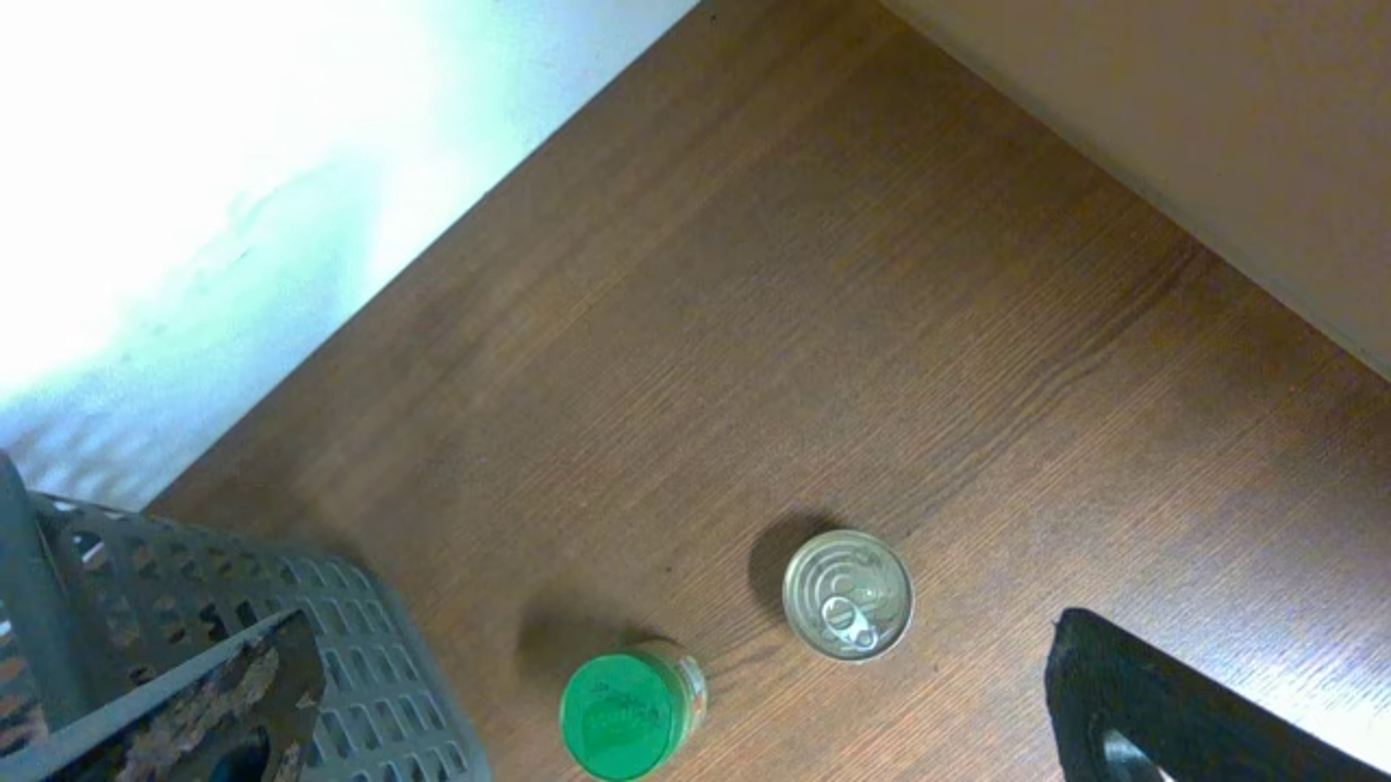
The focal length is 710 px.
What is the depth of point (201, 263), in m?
0.47
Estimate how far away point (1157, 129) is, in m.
0.41
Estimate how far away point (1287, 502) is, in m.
0.40
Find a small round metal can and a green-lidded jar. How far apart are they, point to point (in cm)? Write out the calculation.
Small round metal can: at (848, 585), depth: about 41.7 cm
Green-lidded jar: at (635, 698), depth: about 37.9 cm
Difference across the image: about 13.3 cm
Depth difference = 41.7 - 37.9 = 3.8 cm
Distance = sqrt(difference across the image^2 + depth difference^2) = sqrt(13.3^2 + 3.8^2) = 13.8 cm
